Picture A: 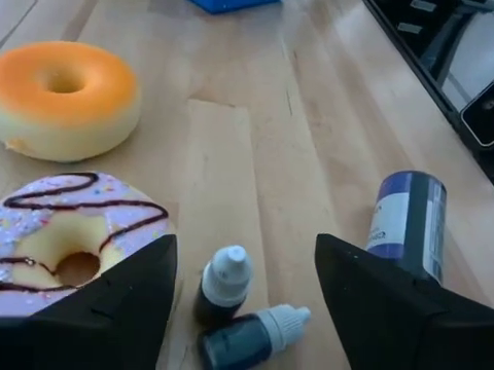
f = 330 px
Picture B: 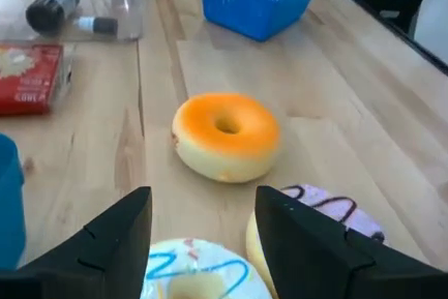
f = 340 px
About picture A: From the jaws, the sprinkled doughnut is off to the left as seen in the photo.
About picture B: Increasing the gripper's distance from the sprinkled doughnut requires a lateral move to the left.
